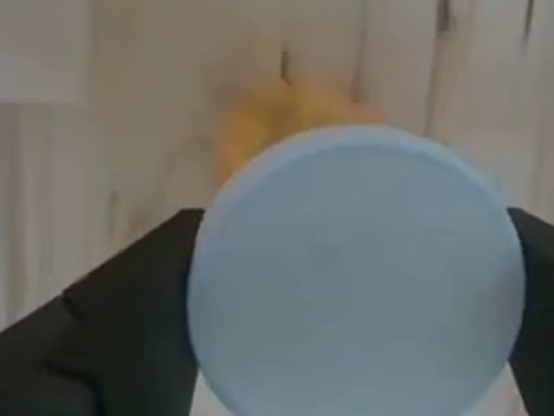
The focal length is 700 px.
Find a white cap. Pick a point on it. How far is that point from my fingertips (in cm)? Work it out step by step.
Where the fingertips would meet: pixel (350, 235), depth: about 10.9 cm
White cap: pixel (355, 296), depth: about 8.9 cm
Forward = object depth - fingertip depth = 8.9 - 10.9 = -2.0 cm
Right of the fingertips: about -0.1 cm
Down from the fingertips: about 0.4 cm
Total distance = sqrt(forward^2 + right^2 + down^2) = sqrt((-2.0)^2 + (-0.1)^2 + 0.4^2) = 2.0 cm
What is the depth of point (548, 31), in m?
0.163
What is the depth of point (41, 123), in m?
0.159
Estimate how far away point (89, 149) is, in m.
0.162
